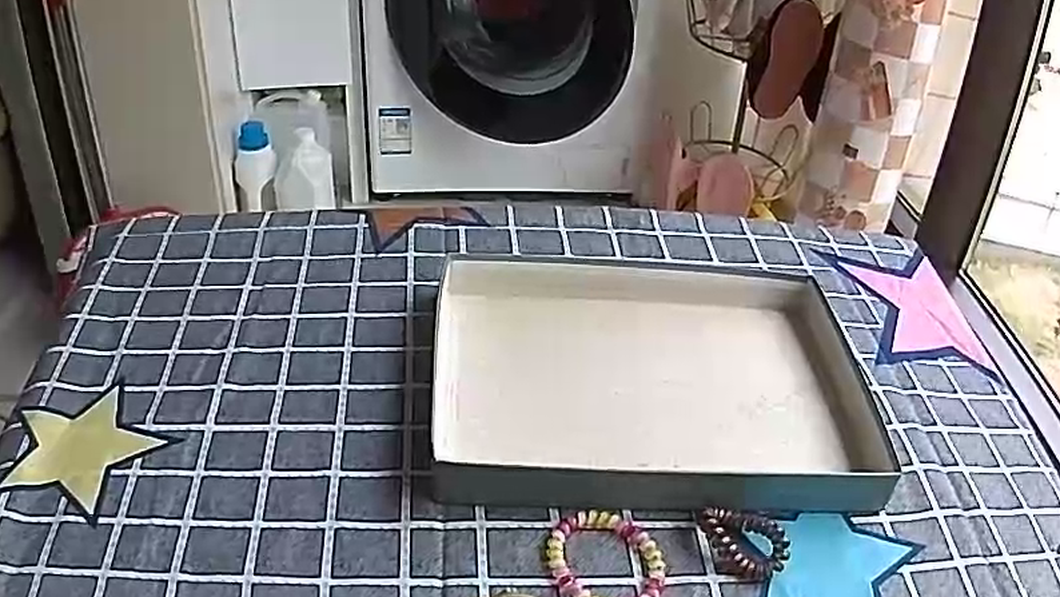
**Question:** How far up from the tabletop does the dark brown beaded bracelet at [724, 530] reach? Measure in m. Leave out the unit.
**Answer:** 0.016

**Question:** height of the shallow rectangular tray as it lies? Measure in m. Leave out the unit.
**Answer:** 0.035

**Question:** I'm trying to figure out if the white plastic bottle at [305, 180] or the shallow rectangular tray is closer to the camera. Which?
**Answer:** shallow rectangular tray

